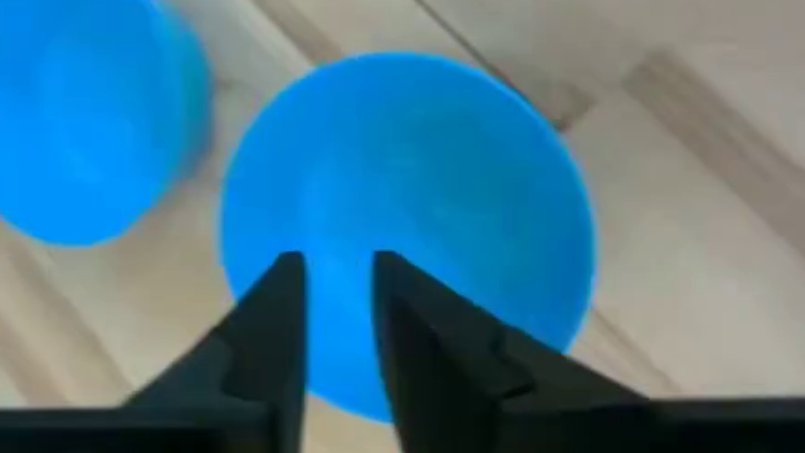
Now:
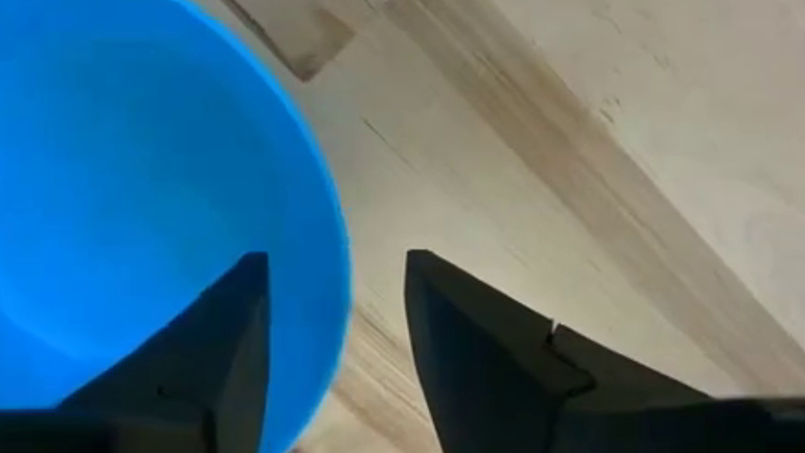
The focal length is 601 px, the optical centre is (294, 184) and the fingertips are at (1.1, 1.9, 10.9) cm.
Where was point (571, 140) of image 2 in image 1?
[782, 181]
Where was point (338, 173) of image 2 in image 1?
[591, 194]
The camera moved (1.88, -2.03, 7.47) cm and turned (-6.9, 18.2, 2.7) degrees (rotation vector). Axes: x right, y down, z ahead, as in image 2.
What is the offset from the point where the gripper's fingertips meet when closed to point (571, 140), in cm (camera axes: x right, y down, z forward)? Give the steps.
Same point in image 1: (782, 181)
Lens distortion: too large to triangulate
Depth by eye ≈ 14.4 cm
Right of the camera = (x − centre x) × depth / focal length = (571 − 294) × 14.4 / 601 = 6.6 cm
Down from the camera = (y − centre y) × depth / focal length = (140 − 184) × 14.4 / 601 = -1.1 cm
From the fingertips = (right, down, depth) − fingertips = (6.6, -1.1, 14.4) − (1.1, 1.9, 10.9) = (5.5, -3.0, 3.5) cm
Between the fingers? no
